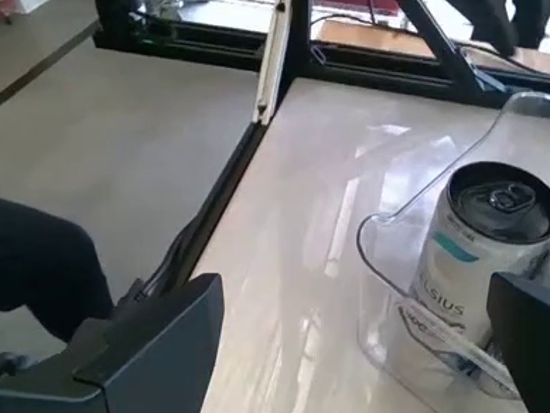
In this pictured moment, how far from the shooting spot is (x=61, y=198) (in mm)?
1699

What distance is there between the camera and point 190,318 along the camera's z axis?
8.6 cm

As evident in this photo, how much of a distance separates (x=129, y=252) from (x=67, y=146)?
0.663 m

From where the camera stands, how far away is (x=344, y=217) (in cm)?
42.6

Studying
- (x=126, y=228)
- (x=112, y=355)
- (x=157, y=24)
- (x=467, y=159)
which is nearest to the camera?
(x=112, y=355)

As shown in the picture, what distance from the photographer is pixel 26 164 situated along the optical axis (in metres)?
1.843

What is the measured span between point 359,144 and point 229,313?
0.796 feet

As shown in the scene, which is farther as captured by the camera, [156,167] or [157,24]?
[156,167]

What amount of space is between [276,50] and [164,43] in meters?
0.199

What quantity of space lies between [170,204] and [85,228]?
284 millimetres

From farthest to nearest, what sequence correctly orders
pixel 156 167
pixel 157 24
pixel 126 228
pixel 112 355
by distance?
pixel 156 167
pixel 126 228
pixel 157 24
pixel 112 355

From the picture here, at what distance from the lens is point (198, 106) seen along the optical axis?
6.866 feet

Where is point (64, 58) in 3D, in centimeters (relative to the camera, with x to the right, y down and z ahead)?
(-105.5, -74.6, 242.8)

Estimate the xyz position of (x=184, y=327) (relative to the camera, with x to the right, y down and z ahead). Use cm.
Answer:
(-1.6, 2.2, 8.4)

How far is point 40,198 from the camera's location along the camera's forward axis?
1703mm

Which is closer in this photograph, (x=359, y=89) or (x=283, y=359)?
(x=283, y=359)

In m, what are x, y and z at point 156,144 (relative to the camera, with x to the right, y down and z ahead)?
(-0.471, -0.247, 1.906)

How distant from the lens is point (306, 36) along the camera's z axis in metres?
0.561

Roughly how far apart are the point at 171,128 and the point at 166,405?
6.504 ft

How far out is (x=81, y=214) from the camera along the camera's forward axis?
5.373 feet

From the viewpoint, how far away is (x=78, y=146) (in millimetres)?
1910

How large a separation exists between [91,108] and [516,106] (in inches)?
76.40

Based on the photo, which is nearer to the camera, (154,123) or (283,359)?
(283,359)
